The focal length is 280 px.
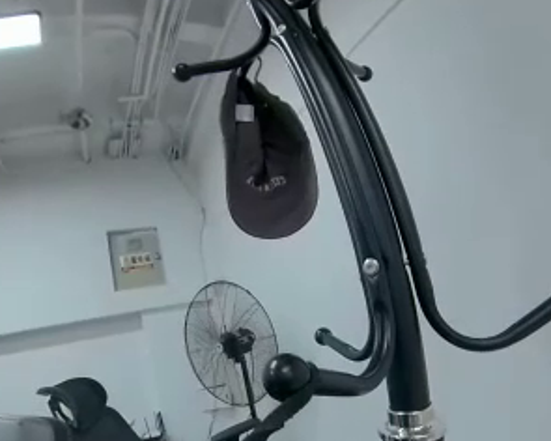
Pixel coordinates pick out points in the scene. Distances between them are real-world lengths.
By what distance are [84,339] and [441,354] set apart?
292.4 cm

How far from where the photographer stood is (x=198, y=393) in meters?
2.52

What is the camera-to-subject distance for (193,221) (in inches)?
134.40

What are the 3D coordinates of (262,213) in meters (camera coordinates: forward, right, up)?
(0.450, -0.020, 0.010)

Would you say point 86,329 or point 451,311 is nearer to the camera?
point 451,311

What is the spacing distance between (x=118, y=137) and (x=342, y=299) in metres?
3.07

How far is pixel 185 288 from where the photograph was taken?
2992mm

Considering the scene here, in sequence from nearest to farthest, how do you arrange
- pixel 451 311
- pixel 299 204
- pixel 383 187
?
pixel 383 187 < pixel 299 204 < pixel 451 311

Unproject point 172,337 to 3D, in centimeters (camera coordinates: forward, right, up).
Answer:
(267.4, -108.3, -120.2)

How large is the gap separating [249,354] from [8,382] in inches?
94.41

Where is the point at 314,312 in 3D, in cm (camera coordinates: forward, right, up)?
(167.9, 25.3, -54.6)

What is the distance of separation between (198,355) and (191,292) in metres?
0.73

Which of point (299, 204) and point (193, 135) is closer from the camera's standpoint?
point (299, 204)

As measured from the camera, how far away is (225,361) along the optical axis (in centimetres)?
194.0

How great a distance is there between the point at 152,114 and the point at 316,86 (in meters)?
3.31

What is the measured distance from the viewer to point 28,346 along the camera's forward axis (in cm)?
188.3

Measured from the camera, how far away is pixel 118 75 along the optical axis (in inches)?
99.35

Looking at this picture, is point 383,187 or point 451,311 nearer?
point 383,187

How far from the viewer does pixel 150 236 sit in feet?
10.04

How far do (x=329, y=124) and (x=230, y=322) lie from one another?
2.14 m

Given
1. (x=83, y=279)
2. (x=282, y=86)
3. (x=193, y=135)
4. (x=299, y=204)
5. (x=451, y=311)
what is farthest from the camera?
(x=193, y=135)

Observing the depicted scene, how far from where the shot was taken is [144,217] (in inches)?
123.22

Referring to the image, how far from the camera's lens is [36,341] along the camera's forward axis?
194.7 centimetres
